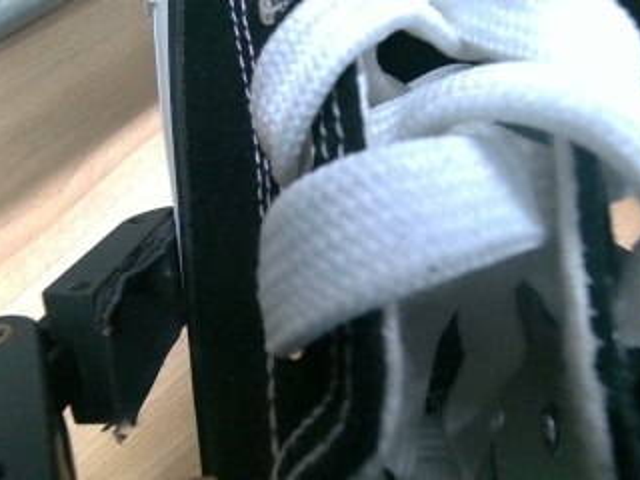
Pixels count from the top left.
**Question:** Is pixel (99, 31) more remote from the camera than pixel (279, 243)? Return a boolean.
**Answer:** true

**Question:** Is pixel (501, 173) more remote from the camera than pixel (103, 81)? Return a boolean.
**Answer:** false

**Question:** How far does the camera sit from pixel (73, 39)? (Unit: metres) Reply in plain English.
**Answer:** The z-distance from the camera to pixel (73, 39) is 0.180 m.

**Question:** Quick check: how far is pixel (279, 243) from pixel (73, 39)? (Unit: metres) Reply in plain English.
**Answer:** The segment joining pixel (279, 243) and pixel (73, 39) has a length of 0.176 m.

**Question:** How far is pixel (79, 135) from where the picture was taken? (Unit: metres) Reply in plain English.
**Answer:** Measured from the camera, pixel (79, 135) is 0.172 m away.

